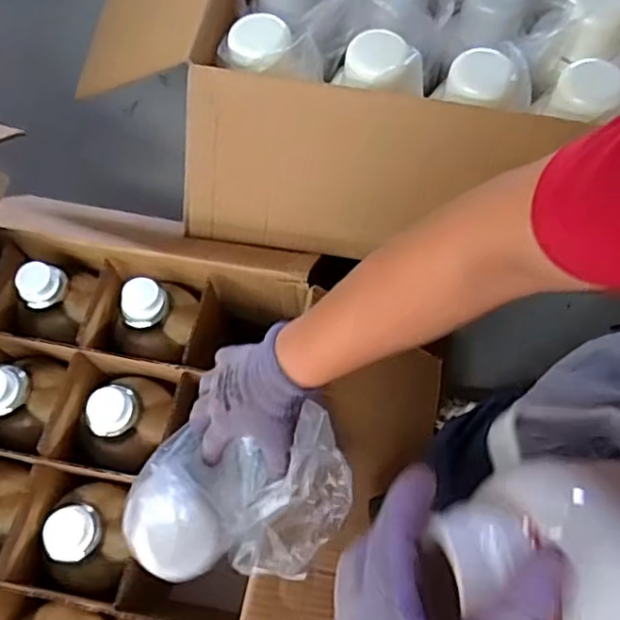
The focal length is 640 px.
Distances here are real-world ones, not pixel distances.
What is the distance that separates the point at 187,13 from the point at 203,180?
0.515 meters

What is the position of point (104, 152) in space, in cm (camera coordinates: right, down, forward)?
(-33.0, -25.3, 102.1)

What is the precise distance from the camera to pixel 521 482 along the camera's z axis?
0.326m

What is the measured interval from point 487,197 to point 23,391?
0.517m

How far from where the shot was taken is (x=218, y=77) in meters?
0.711

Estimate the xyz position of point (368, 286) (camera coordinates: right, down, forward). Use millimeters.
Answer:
(42, -16, 455)

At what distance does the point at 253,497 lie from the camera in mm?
596

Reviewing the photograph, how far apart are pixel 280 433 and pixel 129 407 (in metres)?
0.199

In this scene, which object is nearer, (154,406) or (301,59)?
(154,406)

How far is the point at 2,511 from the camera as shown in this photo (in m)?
0.660

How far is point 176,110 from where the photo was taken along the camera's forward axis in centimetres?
102.9

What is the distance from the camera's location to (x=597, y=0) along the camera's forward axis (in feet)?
2.541

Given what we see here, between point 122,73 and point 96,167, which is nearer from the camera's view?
point 96,167

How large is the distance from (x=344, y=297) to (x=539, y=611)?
0.900 feet

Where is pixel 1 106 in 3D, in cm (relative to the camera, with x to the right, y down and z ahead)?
(-58.7, -38.6, 121.3)

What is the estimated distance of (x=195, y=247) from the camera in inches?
29.82

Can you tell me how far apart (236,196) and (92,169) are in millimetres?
397

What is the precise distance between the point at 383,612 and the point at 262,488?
0.358 m

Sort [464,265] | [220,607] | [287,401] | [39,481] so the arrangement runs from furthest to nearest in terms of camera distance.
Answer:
1. [220,607]
2. [39,481]
3. [287,401]
4. [464,265]

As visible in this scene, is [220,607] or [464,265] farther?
[220,607]

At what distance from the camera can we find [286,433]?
536 mm

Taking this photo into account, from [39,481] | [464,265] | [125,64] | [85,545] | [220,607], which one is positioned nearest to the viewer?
[464,265]

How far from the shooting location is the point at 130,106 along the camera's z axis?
1.029m
